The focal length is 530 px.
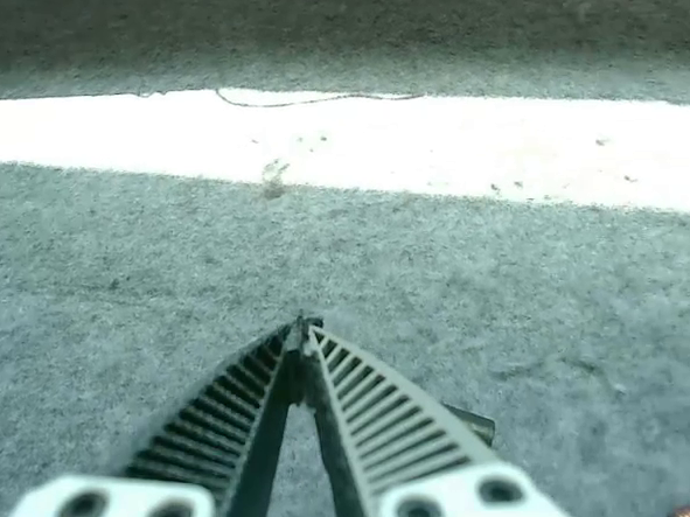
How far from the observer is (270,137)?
31.5 centimetres

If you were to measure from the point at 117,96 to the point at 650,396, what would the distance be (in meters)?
0.34

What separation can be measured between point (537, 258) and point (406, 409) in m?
0.19

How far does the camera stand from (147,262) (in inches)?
10.25

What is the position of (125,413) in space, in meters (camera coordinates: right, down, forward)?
(-0.089, 0.063, 0.214)

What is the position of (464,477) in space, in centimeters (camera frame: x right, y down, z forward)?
(1.6, 2.9, 7.2)

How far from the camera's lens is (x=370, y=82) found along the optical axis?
345mm

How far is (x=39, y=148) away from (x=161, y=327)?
160mm

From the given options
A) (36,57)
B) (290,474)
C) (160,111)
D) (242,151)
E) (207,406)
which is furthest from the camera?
(36,57)

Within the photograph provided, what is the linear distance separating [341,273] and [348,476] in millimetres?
173

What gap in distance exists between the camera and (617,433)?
0.20 metres

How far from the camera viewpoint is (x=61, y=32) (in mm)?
395

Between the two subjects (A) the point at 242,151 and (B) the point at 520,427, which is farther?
(A) the point at 242,151

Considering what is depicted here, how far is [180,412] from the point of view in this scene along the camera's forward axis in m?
0.09

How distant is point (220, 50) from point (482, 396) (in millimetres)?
295

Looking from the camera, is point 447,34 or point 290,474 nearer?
point 290,474

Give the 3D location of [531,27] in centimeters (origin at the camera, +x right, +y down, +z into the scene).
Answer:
(13.3, -16.5, 37.8)

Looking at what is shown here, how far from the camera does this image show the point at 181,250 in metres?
0.26

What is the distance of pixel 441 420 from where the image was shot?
85mm

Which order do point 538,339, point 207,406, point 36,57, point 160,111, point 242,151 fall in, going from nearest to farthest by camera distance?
point 207,406 → point 538,339 → point 242,151 → point 160,111 → point 36,57

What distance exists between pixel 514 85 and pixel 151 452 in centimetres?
32.4

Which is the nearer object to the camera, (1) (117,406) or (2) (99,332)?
(1) (117,406)

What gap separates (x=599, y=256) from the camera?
256 mm
